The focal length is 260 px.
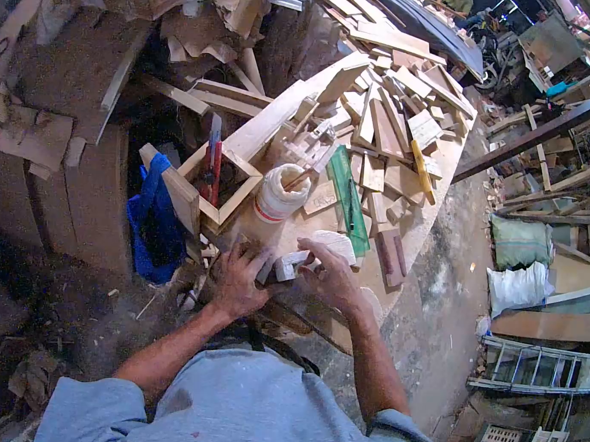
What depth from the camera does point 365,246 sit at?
0.56 meters

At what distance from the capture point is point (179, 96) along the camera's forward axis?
0.66 m

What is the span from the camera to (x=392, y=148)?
608 mm

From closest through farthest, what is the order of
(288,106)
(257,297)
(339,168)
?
(257,297), (288,106), (339,168)

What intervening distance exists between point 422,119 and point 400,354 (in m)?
1.53

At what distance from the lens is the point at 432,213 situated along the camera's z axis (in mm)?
673

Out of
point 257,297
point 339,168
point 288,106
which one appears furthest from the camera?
point 339,168

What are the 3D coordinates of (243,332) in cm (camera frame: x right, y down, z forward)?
(-9.4, 20.5, 44.8)

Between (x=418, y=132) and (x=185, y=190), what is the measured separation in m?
0.67

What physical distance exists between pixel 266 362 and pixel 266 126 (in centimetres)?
42.1

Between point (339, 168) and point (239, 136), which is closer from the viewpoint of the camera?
point (239, 136)

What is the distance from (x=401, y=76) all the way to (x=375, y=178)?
173.6 cm

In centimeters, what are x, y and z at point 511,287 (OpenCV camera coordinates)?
(199.5, 58.9, 173.8)

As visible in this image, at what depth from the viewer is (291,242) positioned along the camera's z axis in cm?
52.6

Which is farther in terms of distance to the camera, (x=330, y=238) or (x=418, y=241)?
(x=418, y=241)

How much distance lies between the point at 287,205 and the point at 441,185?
1.797ft

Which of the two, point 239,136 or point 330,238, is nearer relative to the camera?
point 239,136

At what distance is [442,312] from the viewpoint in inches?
67.93

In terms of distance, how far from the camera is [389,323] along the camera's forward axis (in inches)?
63.03

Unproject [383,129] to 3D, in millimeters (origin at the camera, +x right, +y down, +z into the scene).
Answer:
(224, -232, 612)

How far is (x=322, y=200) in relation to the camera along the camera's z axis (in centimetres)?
56.5

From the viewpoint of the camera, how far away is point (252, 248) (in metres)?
0.46

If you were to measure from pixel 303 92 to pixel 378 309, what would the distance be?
49.8cm
